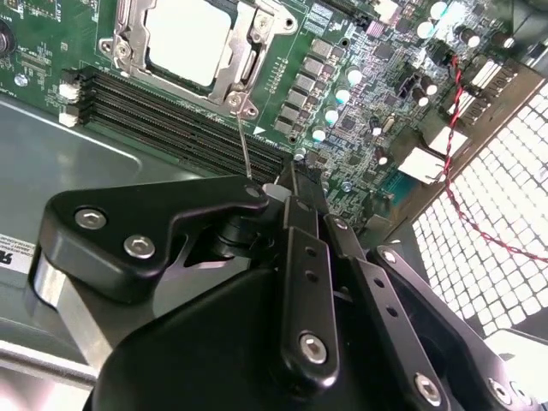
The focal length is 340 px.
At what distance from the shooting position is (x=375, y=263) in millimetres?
116

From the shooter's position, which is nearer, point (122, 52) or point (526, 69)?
point (526, 69)

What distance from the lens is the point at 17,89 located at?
22.5 cm

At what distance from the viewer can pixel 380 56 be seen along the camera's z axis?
187mm

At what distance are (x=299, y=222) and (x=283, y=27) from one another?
4.87 inches

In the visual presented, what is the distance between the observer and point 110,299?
0.230 ft

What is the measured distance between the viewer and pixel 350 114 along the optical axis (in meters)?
0.21

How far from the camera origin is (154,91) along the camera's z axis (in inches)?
8.38

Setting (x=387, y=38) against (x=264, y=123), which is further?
(x=264, y=123)

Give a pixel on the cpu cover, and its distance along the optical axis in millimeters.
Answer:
(247, 62), 190 millimeters

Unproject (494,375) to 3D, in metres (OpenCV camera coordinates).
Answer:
(0.055, 0.042, 0.083)

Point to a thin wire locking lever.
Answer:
[244,142]

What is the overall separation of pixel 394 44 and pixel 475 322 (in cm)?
14.3

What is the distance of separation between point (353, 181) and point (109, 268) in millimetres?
196

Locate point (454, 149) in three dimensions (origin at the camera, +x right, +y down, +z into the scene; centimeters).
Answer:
(10.0, -3.0, 18.5)

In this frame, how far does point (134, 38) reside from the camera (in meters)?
0.19

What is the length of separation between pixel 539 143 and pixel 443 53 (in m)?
0.06

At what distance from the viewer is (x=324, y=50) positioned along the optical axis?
7.14 inches

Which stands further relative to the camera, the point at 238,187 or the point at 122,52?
the point at 122,52
